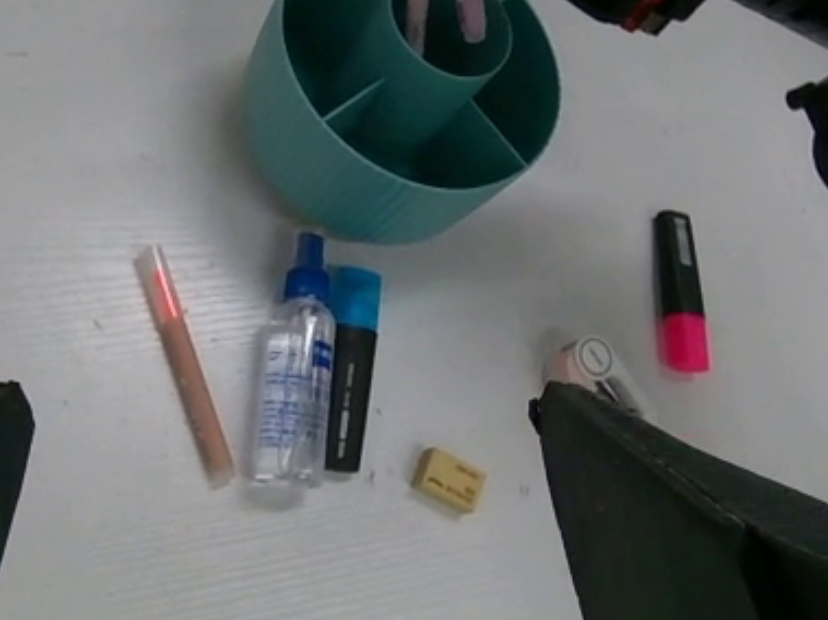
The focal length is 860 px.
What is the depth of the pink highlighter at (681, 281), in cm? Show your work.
Actual size ~ 10.4 cm
Opposite edges: (678, 211), (686, 373)
Size in the image = sqrt((686 - 678)**2 + (373 - 211)**2) = 162 px
Distance from the camera = focal length * actual size / size in the image = 860 * 10.4 / 162 = 55.2 cm
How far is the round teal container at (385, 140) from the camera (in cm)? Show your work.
Actual size ~ 14.3 cm
Opposite edges: (265, 25), (533, 158)
Size in the image = sqrt((533 - 265)**2 + (158 - 25)**2) = 299 px
Distance from the camera = focal length * actual size / size in the image = 860 * 14.3 / 299 = 41.1 cm
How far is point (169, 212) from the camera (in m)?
0.43
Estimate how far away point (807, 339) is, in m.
0.56
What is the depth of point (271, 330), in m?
0.42
